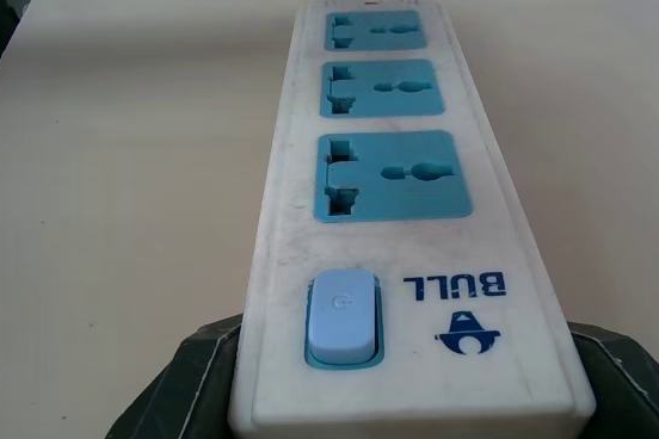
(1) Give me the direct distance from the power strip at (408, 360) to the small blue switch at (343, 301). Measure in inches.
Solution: 0.5 in
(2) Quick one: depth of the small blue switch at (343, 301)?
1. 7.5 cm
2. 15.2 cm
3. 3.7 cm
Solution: 1
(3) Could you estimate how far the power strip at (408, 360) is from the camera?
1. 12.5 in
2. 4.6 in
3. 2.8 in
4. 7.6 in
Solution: 3
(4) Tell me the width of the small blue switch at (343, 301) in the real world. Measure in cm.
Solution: 1.0 cm
